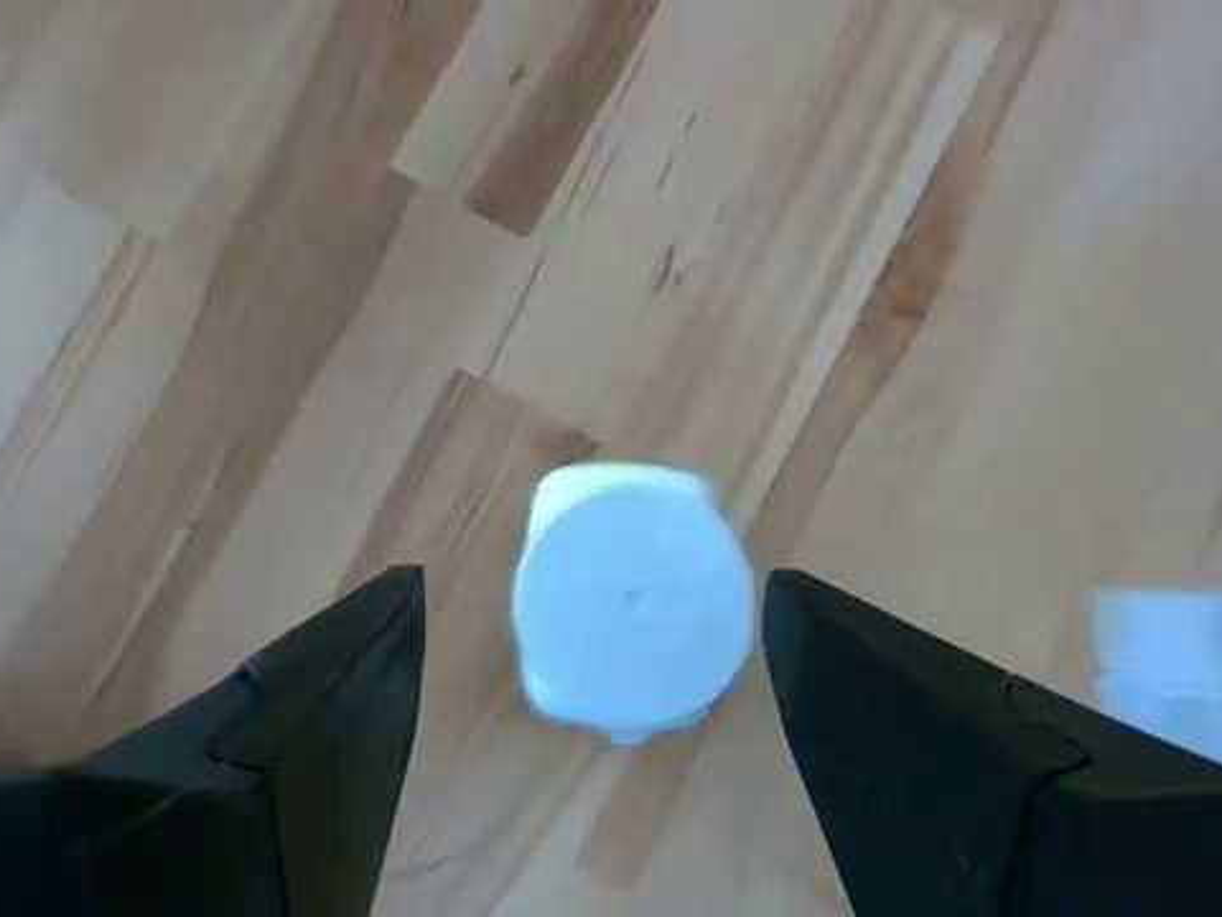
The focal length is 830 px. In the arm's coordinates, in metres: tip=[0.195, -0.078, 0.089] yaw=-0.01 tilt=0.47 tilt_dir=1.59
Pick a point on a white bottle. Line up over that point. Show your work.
White bottle: at (1182, 640)
Spot straight below the gripper: (584, 589)
Gap right in the image ≈ 0.150 m
Gap up in the image ≈ -0.013 m
Image right, in the arm's axes = (cos(yaw), sin(yaw)) = (cos(-0.01), sin(-0.01)) = (1.000, -0.010)
Image up, in the arm's axes = (-sin(yaw), cos(yaw)) = (0.010, 1.000)
Move = gap right × image right + gap up × image up = 0.150 × (1.000, -0.010) + (-0.013) × (0.010, 1.000) = (0.150, -0.014) m
Target = tip + move = (0.195, -0.078) + (0.150, -0.014) = (0.345, -0.092) m
Length of the move = √(0.150² + (-0.014)²) = 0.151 m
Lined up before the move (within 0.02 m)? 0.151 ≥ 0.02, so no
